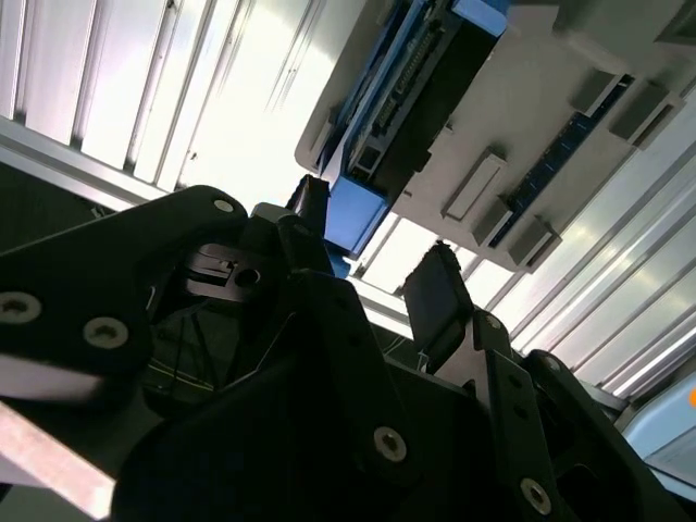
far object pixel [672, 78] vs pixel [219, 452] ... Pixel [672, 78]
pixel [493, 420] depth value ... 3.2 inches
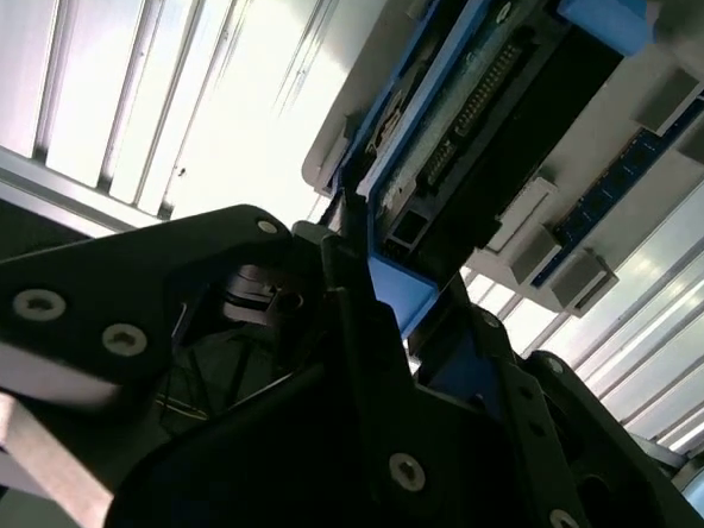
far object pixel [692, 412] vs pixel [538, 114] ... Pixel [692, 412]
pixel [384, 390] depth value ... 2.9 inches
